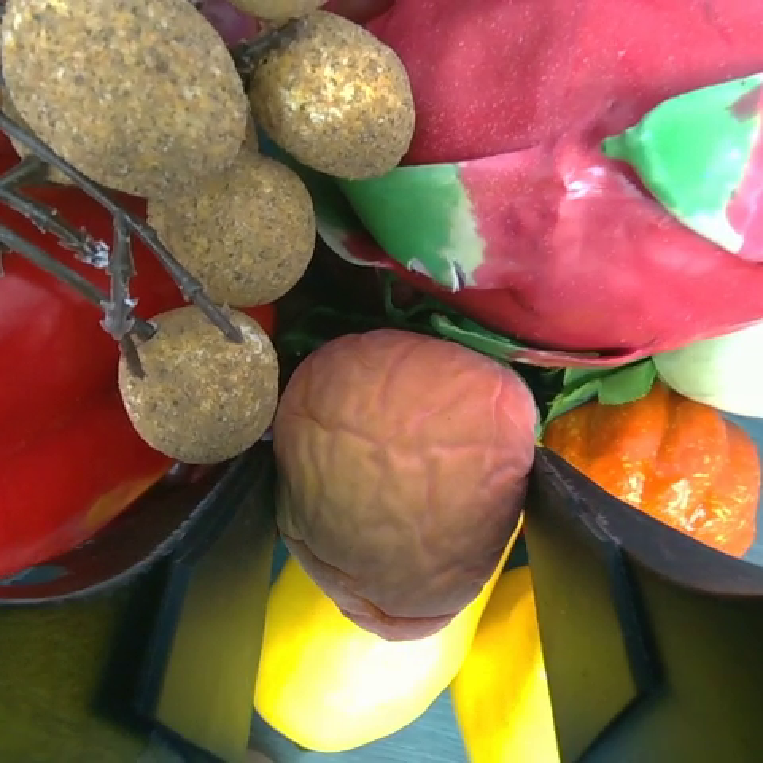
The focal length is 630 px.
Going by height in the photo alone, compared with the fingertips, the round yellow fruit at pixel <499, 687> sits lower.
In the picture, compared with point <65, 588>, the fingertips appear higher.
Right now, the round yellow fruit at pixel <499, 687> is 7.9 cm from the gripper tips.
